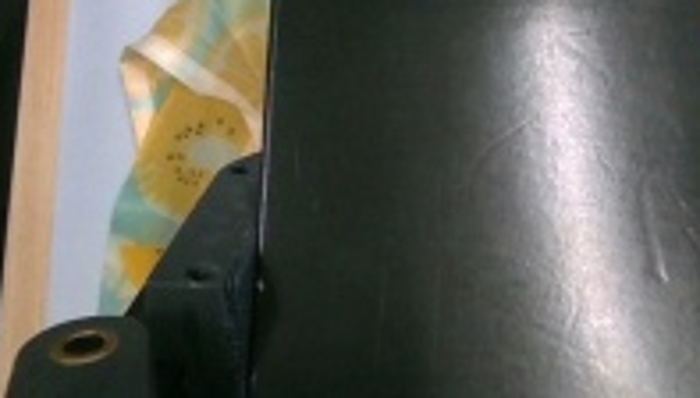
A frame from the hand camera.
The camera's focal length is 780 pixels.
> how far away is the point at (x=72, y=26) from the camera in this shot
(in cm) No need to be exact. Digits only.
26
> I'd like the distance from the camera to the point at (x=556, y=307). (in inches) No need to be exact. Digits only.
3
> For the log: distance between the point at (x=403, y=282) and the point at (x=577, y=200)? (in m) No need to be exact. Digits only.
0.02
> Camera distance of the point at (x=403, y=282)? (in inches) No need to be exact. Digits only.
3
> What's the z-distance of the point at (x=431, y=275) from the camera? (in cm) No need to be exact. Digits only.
8
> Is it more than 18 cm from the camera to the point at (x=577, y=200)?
no
